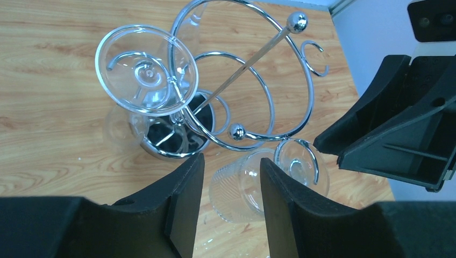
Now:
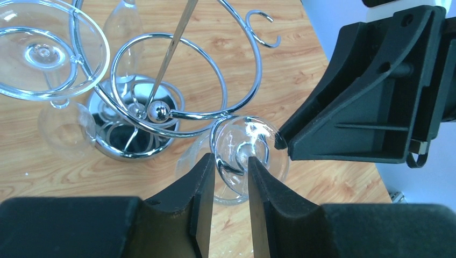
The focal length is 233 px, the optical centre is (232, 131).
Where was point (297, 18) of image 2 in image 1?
[328, 37]
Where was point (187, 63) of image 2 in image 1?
[224, 72]
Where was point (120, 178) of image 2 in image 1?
[156, 173]
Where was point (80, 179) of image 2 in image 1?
[123, 169]
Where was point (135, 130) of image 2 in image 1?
[172, 132]
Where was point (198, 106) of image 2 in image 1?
[231, 113]
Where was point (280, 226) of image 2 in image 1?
on the gripper
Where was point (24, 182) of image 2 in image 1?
[77, 166]
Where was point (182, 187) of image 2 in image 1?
on the gripper
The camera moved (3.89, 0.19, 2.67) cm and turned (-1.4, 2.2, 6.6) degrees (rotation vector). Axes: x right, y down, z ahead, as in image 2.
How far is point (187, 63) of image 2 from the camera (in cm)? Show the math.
Match in image 1: (224, 72)
Lens distortion: small
Without the rotation = (224, 72) rotated by (1.4, -2.2, -6.6) degrees = (208, 68)
Parallax in x = 208 - 187 = 21 px
Pixels from centre = 208 - 232 = -24 px
Depth = (focal length * move right - pixels from centre * move ahead) / parallax = (233 * 3.89 - (-24) * 2.67) / 21 = (906.37 - (-64.08)) / 21 = 970.45 / 21 = 46.2 cm
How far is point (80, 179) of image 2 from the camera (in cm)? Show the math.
Match in image 1: (123, 169)
Lens distortion: small
Without the rotation = (123, 169) rotated by (1.4, -2.2, -6.6) degrees = (117, 177)
Parallax in x = 117 - 80 = 37 px
Pixels from centre = 117 - 232 = -115 px
Depth = (focal length * move right - pixels from centre * move ahead) / parallax = (233 * 3.89 - (-115) * 2.67) / 37 = (906.37 - (-307.05)) / 37 = 1213.42 / 37 = 32.8 cm
